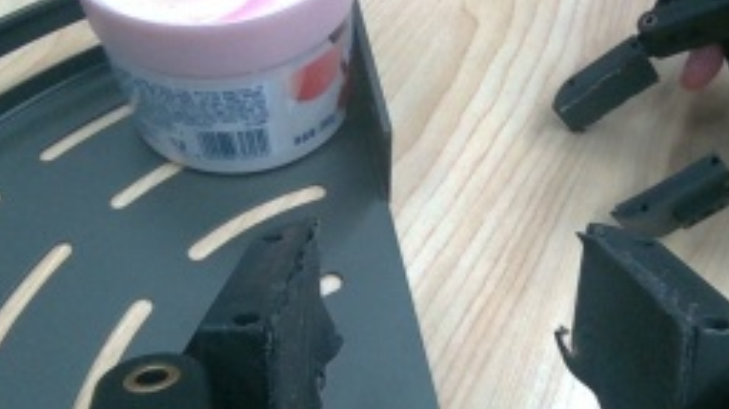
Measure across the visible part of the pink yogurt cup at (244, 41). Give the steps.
Actual size ≈ 8.3 cm
Edges: (101, 41), (350, 41)
Size in pixels = 350 - 101 = 249 px
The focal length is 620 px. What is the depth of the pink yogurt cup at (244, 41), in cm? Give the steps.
Distance = focal length · actual size / size in pixels = 620 · 8.3 / 249 = 20.7 cm
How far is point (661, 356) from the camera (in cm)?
8.0
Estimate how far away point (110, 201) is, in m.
0.234
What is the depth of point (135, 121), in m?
0.238
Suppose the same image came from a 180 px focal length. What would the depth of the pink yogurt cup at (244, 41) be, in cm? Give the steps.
Distance = focal length · actual size / size in pixels = 180 · 8.3 / 249 = 6.0 cm
